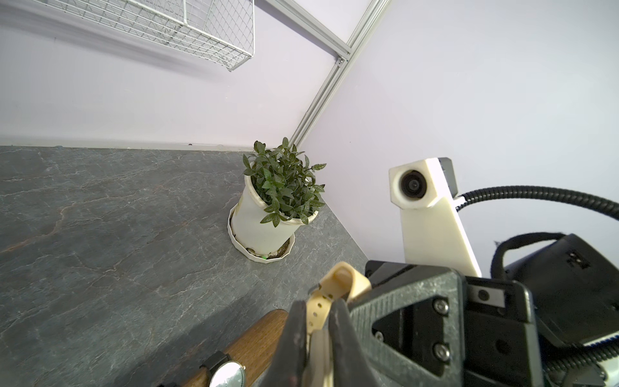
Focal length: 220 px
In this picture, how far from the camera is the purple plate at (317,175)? I can't answer that: there isn't a purple plate in the photo.
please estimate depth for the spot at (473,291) Relative to the camera, the spot at (473,291) sits at a depth of 11.3 cm.
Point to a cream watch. (341,278)
